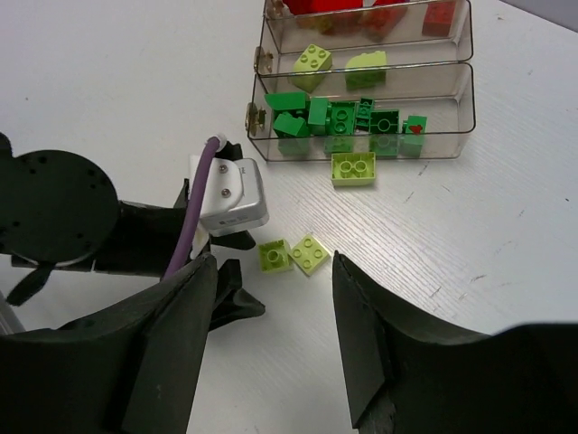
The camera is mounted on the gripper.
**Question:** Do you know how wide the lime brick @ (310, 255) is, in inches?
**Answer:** 1.3

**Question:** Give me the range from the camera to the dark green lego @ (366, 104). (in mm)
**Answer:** 408

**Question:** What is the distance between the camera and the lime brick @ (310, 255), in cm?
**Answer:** 37.4

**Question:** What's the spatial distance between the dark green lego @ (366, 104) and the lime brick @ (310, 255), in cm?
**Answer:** 18.7

